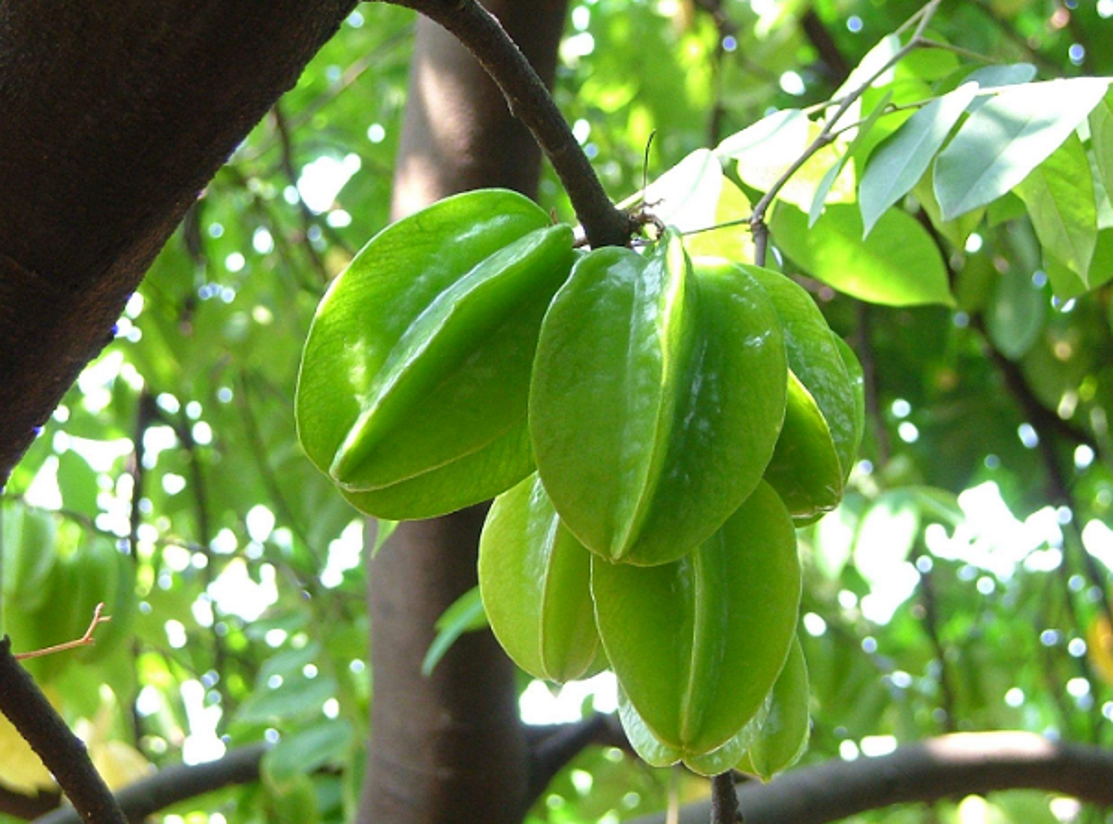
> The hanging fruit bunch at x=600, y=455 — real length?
19.3 centimetres
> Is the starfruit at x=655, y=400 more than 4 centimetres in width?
yes
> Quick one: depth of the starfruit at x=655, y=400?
53.9 centimetres
